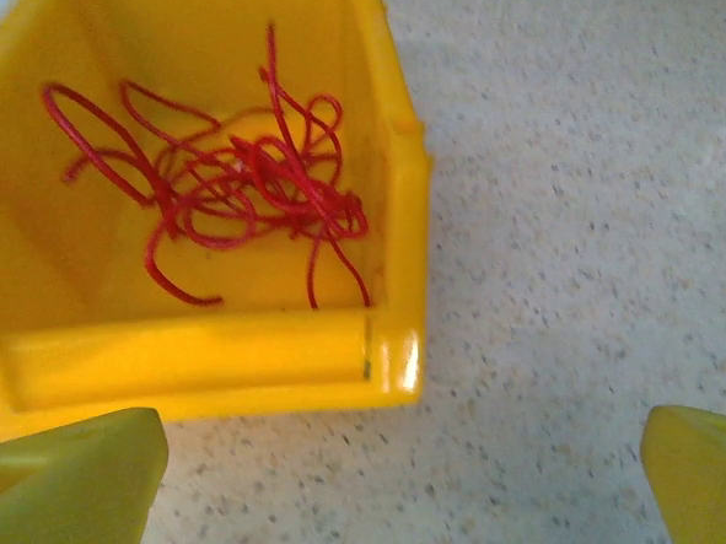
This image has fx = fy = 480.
Along the tool axis, the yellow bin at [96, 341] sits beyond the tool tip by 1 in.
Relative to where the gripper currently aims, the yellow bin lies 3 in to the left and 0 in up.
